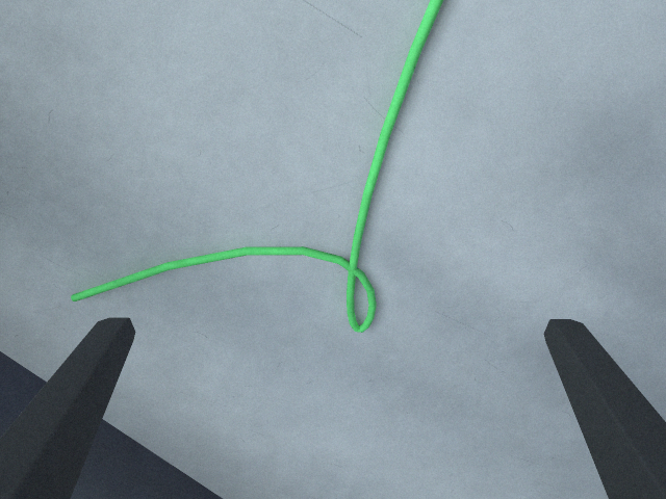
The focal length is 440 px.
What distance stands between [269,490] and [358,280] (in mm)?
255

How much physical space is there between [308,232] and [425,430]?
0.192m

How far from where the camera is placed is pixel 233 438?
0.325 m

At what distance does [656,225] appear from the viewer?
0.661ft

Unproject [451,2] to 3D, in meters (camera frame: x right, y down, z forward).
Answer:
(0.039, -0.082, 0.146)

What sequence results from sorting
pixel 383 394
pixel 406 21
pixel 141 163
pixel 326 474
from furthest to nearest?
pixel 326 474
pixel 383 394
pixel 141 163
pixel 406 21

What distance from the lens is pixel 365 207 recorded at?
0.632 feet

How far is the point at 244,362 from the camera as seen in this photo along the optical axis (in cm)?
26.8

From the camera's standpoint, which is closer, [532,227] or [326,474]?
[532,227]

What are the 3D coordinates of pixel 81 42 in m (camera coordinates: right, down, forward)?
(-0.089, -0.073, 0.155)

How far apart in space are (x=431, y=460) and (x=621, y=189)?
248mm

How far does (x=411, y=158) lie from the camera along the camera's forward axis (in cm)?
18.2

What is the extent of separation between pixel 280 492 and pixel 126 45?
1.190 feet

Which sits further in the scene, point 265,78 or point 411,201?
point 411,201

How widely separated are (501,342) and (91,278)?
227 mm

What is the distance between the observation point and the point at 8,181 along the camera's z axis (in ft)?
0.627

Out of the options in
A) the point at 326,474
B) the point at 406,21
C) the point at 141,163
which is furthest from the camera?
the point at 326,474

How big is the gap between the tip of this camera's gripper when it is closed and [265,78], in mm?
111

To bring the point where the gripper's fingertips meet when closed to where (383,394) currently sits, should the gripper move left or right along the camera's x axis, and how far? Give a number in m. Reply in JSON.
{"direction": "right", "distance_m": 0.032}

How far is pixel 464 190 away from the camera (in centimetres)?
19.1

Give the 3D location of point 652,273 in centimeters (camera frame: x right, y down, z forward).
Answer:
(16.0, 1.2, 22.0)

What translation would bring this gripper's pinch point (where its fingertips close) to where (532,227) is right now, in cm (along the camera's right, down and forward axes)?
(9.1, -2.6, 11.5)

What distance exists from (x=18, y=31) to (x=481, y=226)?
0.644ft

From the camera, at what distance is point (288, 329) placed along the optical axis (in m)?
0.249

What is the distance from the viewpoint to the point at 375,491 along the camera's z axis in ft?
1.239

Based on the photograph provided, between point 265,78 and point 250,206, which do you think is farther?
point 250,206

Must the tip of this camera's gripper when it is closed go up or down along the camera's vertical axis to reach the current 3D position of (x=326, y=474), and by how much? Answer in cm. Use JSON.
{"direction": "down", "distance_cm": 16.9}
